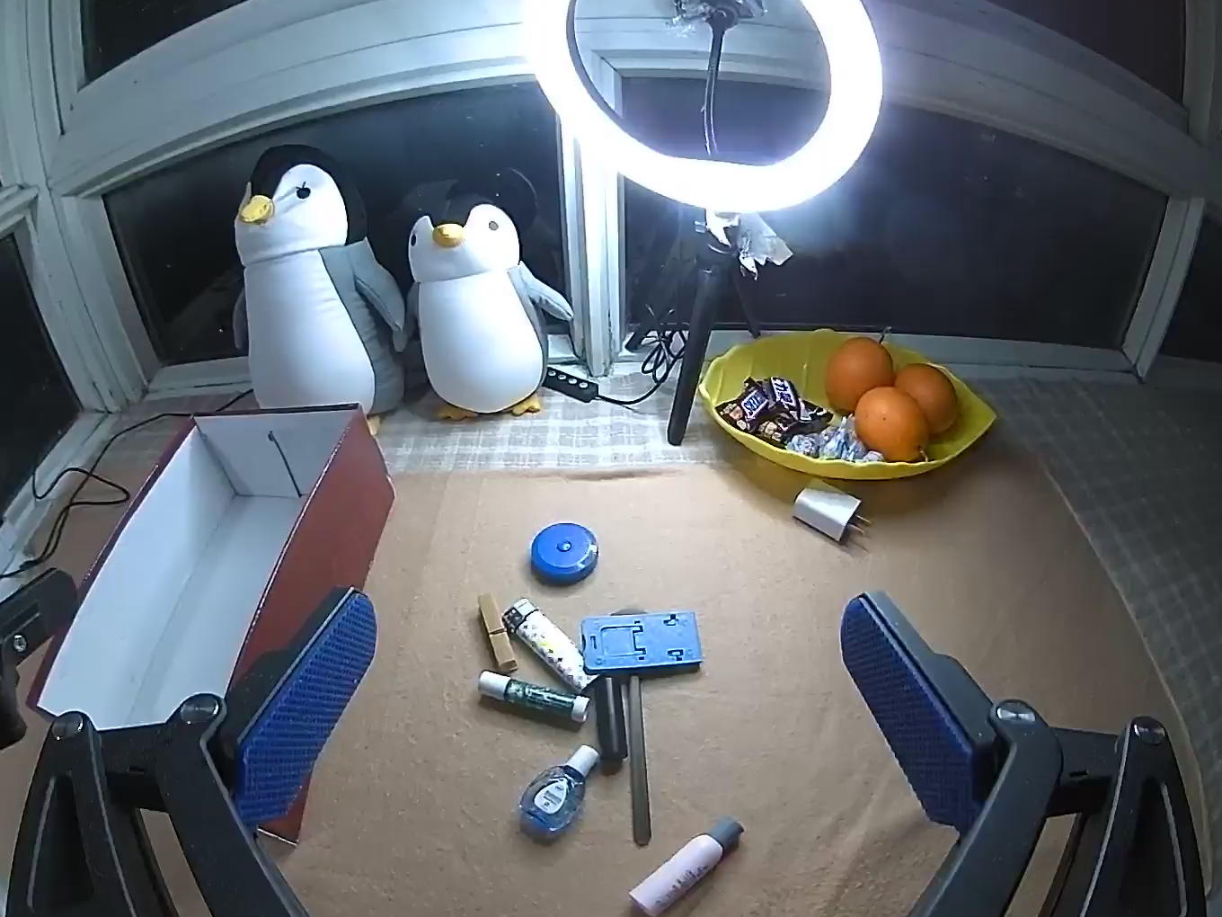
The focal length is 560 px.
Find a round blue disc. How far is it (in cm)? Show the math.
Position in the image: (566, 552)
Endpoints: (530, 553), (597, 553)
Size in the image = 597 - 530 = 67 px
Actual size ≈ 5.0 cm
Distance = focal length * actual size / size in the image = 560 * 5.0 / 67 = 41.8 cm
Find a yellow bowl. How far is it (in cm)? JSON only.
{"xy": [801, 353], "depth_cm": 56.5}
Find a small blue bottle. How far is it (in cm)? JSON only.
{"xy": [551, 799], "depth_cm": 25.6}
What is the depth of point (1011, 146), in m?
0.464
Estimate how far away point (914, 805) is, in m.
0.243
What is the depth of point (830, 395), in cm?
53.1
